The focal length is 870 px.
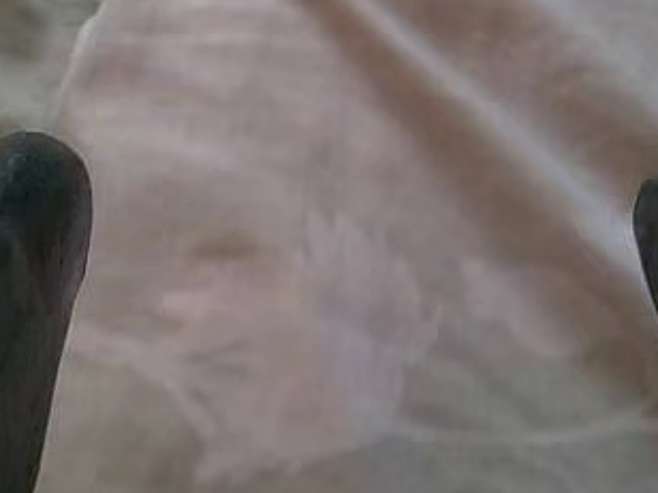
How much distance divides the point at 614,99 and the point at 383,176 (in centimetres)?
6.1

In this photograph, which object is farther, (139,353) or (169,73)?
(169,73)

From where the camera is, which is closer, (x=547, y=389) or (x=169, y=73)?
(x=547, y=389)

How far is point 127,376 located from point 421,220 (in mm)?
72

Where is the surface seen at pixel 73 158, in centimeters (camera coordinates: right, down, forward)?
(-3.0, -1.0, 10.1)

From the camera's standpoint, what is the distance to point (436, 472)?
173 millimetres

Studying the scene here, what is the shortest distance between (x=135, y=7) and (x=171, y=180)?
60mm

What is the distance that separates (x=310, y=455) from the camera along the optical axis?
0.558ft

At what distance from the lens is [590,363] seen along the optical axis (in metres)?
0.184

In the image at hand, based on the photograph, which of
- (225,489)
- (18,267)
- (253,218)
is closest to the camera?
(18,267)

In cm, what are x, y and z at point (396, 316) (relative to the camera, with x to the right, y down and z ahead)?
(1.4, 1.5, 18.5)

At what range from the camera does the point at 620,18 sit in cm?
22.4

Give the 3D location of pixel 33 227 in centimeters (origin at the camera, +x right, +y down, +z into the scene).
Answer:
(-2.9, -0.2, 8.2)

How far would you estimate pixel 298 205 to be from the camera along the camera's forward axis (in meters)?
0.193

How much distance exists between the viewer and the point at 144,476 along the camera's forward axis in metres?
0.165

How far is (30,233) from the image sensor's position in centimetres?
8.2

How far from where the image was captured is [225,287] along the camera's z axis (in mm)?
183

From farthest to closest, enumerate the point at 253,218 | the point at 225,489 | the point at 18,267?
the point at 253,218 → the point at 225,489 → the point at 18,267

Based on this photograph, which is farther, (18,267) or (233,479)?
(233,479)

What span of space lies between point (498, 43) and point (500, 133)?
26 millimetres

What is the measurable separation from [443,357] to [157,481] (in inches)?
2.45

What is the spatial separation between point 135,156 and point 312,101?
0.146 ft

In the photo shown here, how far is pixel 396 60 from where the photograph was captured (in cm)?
21.2
